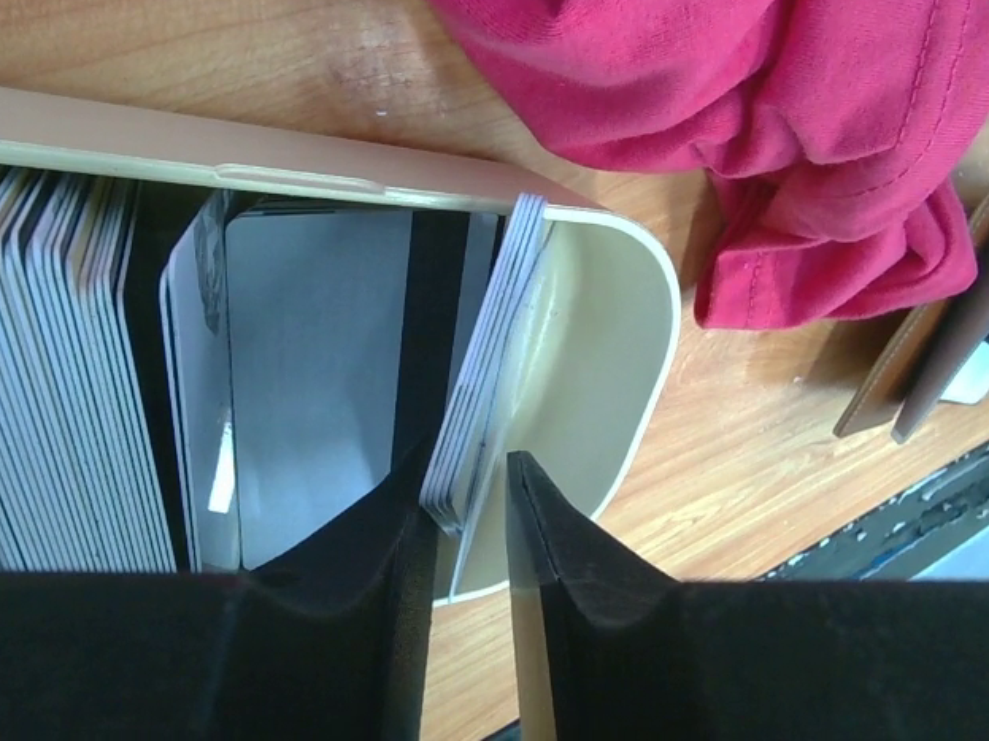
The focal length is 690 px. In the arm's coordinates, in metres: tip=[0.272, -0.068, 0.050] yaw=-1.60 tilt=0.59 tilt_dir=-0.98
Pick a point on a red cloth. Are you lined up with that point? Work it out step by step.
Red cloth: at (808, 86)
Going straight down, the gripper lands at: (399, 362)
Offset right in the image ≈ 0.054 m
Offset up in the image ≈ 0.075 m
Image right, in the arm's axes = (cos(yaw), sin(yaw)) = (cos(-1.60), sin(-1.60)) = (-0.029, -1.000)
Image up, in the arm's axes = (-sin(yaw), cos(yaw)) = (1.000, -0.029)
Move = offset right × image right + offset up × image up = 0.054 × (-0.029, -1.000) + 0.075 × (1.000, -0.029) = (0.073, -0.056) m
Goal = tip + move = (0.272, -0.068) + (0.073, -0.056) = (0.345, -0.124) m
Length of the move = √(0.073² + (-0.056)²) = 0.092 m
Lined up (within 0.02 m)? 0.092 ≥ 0.02, so no
